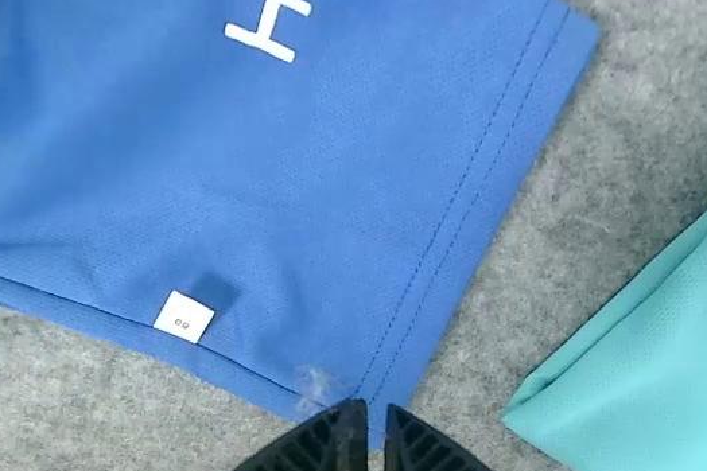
Which is nearer to the camera, would you say: the small white tag at (185, 318) or the white label at (259, 39)?
The white label.

How wide does the hand have to open to take the small white tag at (185, 318)? Measure in cm.
1.5cm.

